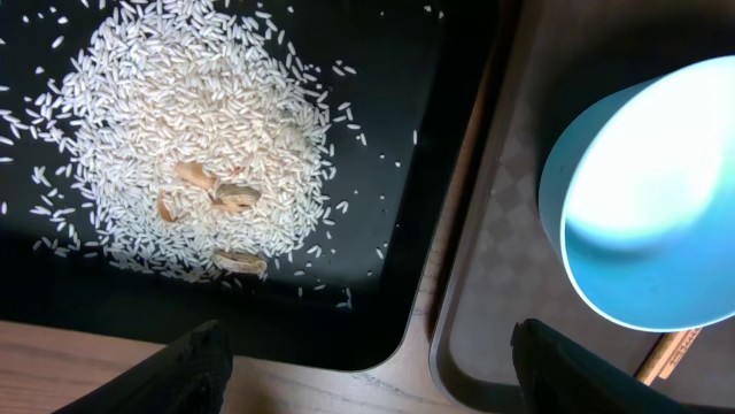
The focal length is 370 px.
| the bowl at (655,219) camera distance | 20.7cm |
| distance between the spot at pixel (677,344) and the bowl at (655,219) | 8.8cm |
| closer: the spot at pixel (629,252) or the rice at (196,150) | the rice at (196,150) |
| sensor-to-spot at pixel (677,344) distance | 23.0cm |
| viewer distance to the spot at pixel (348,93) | 17.7cm |
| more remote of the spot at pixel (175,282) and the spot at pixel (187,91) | the spot at pixel (175,282) |
